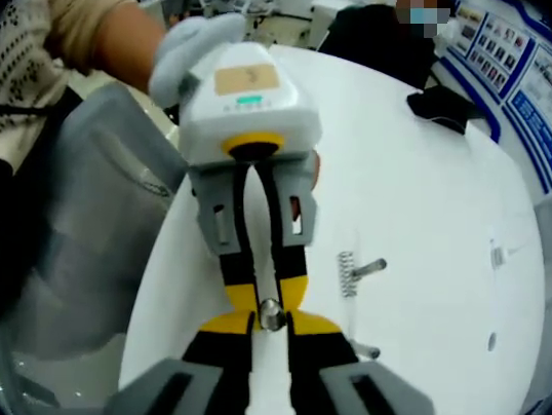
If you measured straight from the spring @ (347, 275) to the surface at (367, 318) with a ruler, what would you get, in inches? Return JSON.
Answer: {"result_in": 2.3}
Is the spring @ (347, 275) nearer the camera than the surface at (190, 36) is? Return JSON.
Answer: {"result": false}
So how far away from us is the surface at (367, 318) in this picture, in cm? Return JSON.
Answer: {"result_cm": 20.9}
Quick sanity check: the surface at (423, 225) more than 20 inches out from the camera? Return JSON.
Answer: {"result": false}
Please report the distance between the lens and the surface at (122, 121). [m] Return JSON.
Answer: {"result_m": 0.182}
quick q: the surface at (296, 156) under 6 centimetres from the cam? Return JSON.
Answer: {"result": false}
